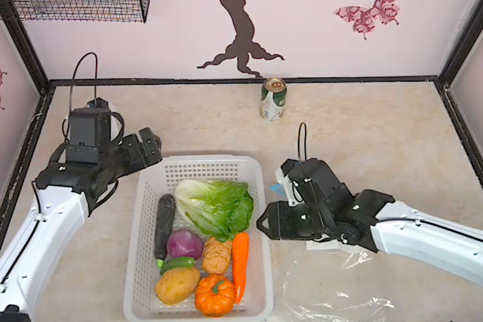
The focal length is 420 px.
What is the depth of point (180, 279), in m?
0.816
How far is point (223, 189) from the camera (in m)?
0.886
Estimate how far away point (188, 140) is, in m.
1.119
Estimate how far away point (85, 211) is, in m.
0.577
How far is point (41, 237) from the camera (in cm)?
49.7
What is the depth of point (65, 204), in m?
0.542
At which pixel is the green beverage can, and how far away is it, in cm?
(273, 98), 106.8 cm
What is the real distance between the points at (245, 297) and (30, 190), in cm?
57.0
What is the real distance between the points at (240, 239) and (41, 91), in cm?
76.9
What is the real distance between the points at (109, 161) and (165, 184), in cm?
30.2
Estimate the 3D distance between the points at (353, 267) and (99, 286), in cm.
53.0
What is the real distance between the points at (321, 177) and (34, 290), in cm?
42.3
